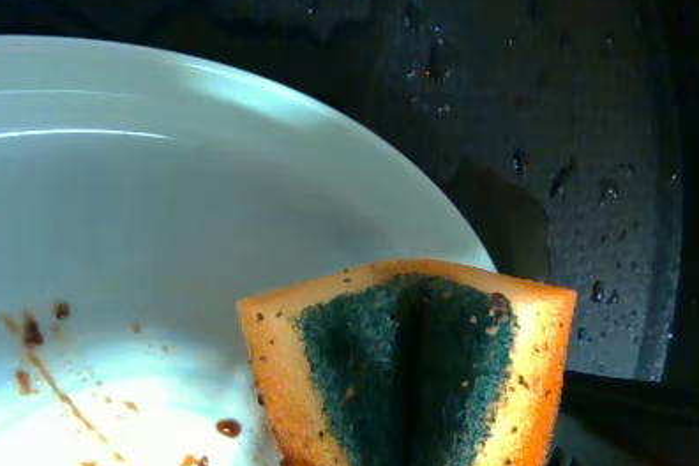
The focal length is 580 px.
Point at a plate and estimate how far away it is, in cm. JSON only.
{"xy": [94, 186], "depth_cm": 9.5}
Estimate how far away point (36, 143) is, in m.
0.089
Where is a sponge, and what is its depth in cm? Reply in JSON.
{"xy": [408, 348], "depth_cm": 8.3}
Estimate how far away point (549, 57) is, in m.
0.151
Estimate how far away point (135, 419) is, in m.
0.106
